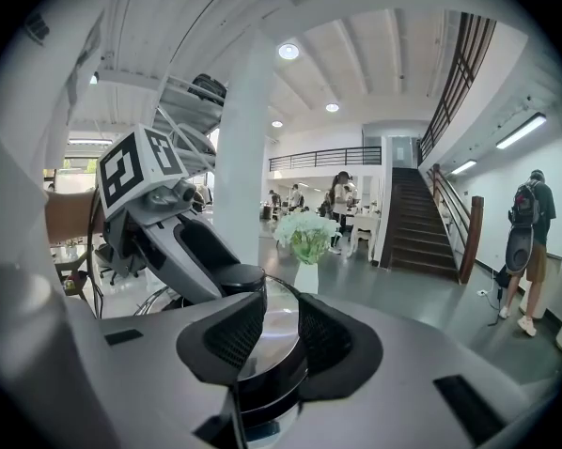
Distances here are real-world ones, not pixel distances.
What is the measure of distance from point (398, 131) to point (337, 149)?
3221 millimetres

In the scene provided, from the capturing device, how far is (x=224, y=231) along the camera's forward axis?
0.853m

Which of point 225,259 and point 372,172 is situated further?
point 372,172

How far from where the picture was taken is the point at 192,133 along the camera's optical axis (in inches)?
33.03

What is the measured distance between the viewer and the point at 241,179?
853 mm

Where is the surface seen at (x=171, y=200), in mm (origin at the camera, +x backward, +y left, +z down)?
(-129, 117, -25)

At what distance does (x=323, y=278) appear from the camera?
5.790 ft

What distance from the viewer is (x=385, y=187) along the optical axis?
6.016 feet

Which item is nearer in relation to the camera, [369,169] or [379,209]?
[379,209]

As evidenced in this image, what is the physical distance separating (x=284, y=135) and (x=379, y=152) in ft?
16.882

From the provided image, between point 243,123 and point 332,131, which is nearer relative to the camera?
point 243,123

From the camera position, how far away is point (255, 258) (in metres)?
1.042

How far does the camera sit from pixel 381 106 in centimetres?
440.1

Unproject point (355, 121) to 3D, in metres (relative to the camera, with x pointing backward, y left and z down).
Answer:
(-5.337, -3.503, -4.822)

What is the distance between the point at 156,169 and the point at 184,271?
9.8cm

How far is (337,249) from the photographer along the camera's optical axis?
2817 millimetres

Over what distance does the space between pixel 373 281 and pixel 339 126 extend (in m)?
7.179

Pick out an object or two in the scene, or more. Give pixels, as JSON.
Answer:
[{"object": "black side handle", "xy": [268, 382]}, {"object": "lid", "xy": [279, 313]}]
